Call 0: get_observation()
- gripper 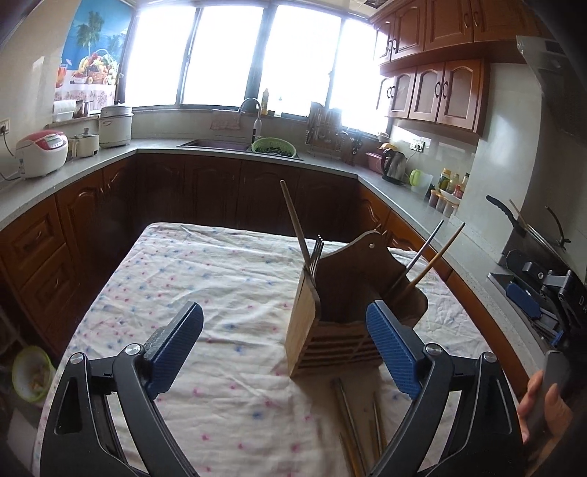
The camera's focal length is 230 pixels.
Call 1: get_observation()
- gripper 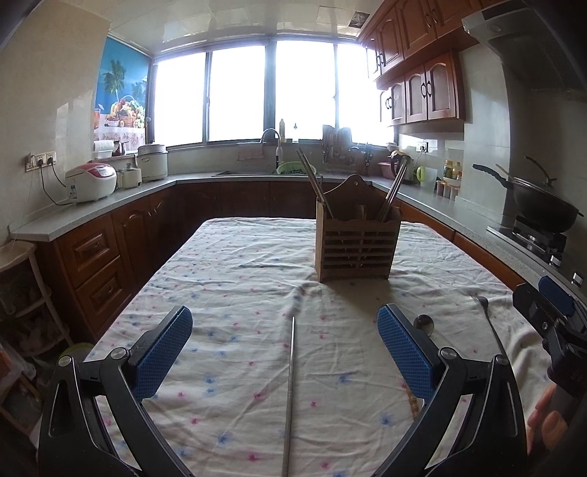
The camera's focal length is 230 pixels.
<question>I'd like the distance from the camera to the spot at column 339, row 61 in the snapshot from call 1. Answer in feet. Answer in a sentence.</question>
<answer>As far as I can tell, the spot at column 339, row 61 in the snapshot from call 1 is 5.6 feet from the camera.</answer>
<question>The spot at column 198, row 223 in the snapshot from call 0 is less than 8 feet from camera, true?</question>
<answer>Yes</answer>
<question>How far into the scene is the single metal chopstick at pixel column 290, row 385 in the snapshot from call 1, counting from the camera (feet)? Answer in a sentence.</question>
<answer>The camera sees the single metal chopstick at pixel column 290, row 385 in the snapshot from call 1 at a depth of 0.6 feet.</answer>
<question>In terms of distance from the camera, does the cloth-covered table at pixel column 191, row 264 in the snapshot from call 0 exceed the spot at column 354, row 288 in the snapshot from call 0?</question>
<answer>Yes</answer>
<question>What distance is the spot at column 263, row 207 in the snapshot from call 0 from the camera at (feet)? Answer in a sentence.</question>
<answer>Relative to the camera, the spot at column 263, row 207 in the snapshot from call 0 sits at a depth of 4.5 feet.</answer>
